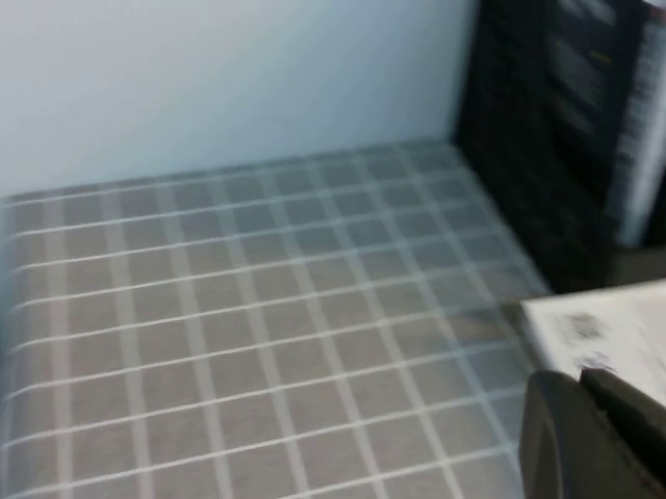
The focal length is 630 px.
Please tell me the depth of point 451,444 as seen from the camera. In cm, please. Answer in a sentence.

From the lens, point 451,444 is about 46.3 cm away.

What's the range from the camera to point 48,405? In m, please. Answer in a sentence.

The distance between the lens and point 48,405 is 0.467 m.

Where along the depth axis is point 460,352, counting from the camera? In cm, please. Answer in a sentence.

Along the camera's viewing axis, point 460,352 is 52.2 cm out.

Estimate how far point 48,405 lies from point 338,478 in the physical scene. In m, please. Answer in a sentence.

Measured in 3D, the distance from point 338,478 to point 48,405 is 0.220 m.

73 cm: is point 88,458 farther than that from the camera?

No

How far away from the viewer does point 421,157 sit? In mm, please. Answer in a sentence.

The distance from the camera to point 421,157 is 706 mm.

